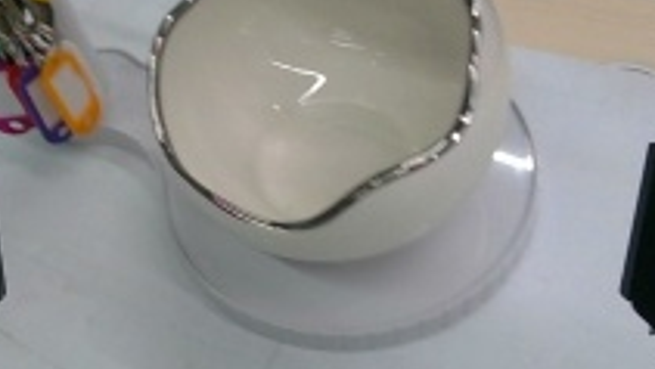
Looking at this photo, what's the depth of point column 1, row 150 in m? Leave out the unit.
0.349
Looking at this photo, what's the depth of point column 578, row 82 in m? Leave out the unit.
0.340
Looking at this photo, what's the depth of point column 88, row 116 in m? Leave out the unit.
0.312
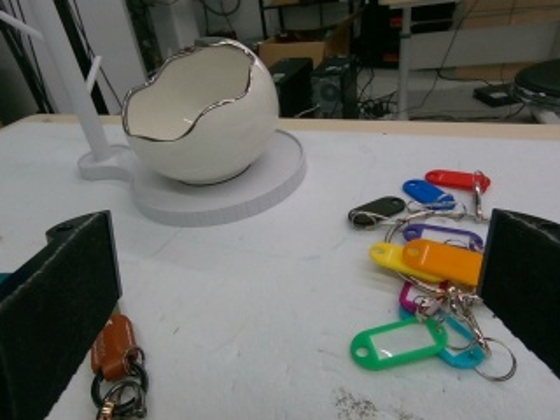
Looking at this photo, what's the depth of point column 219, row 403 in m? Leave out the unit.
0.182
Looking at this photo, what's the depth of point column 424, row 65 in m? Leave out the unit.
1.915
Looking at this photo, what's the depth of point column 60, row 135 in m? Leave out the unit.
0.528
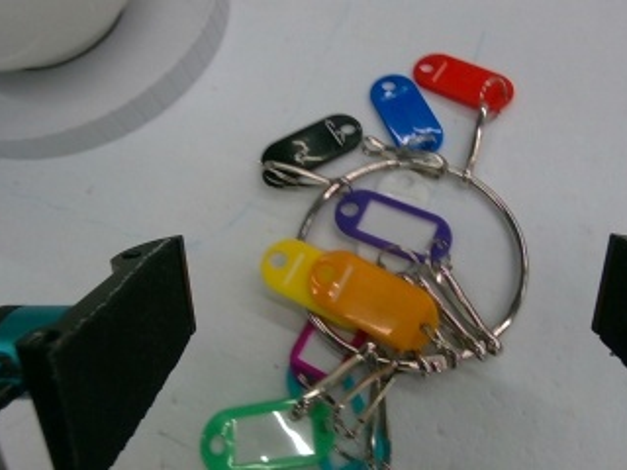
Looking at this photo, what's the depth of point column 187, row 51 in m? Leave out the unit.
0.208
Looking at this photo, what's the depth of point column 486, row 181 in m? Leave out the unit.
0.172
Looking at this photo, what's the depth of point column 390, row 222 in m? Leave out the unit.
0.170
